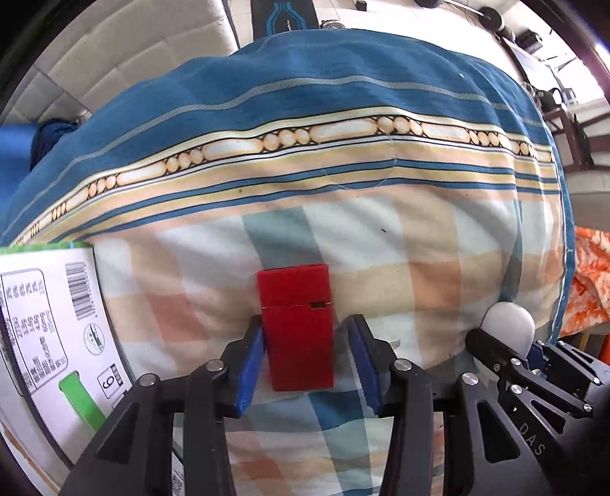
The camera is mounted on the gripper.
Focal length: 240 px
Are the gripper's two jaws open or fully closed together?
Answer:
Open
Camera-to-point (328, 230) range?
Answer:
Roughly 4.1 inches from the viewpoint.
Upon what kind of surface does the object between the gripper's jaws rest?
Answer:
A patterned, checked fabric
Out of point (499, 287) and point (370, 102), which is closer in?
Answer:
It looks like point (370, 102) is nearer.
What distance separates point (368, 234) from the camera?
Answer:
About 4.1 inches from the camera.
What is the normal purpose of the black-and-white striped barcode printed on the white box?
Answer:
Identifying the product by scanning
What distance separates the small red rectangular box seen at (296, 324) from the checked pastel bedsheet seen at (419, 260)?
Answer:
roughly 2.7 inches
